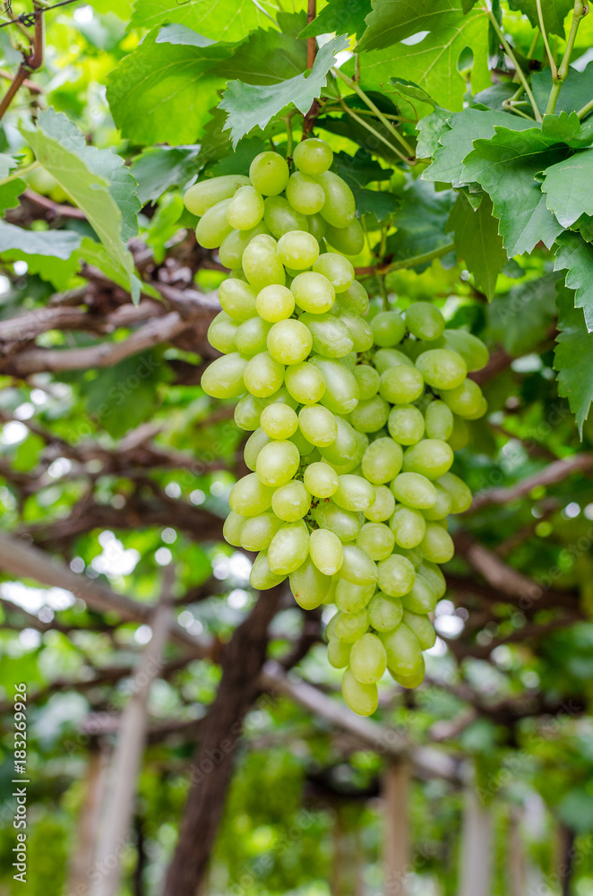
Input: distance from the green grape at pixel <212, 193> to the bunch of green grapes at pixel <333, 416>?
Output: 4.7 inches
Input: How far should the jaws open to grab the bunch of green grapes at pixel <333, 416>?
Output: 4.1 inches
Input: What is the true length of the green grape at pixel <212, 193>, not its size in pixels?
Output: 1.2 inches
Input: Need to know how long the bunch of green grapes at pixel <333, 416> is before moving on.
Output: 8.9 inches
Input: Distance between the dark green leaf at pixel <517, 184> and the green grape leaf at pixel <88, 185> please
Output: 6.6 inches
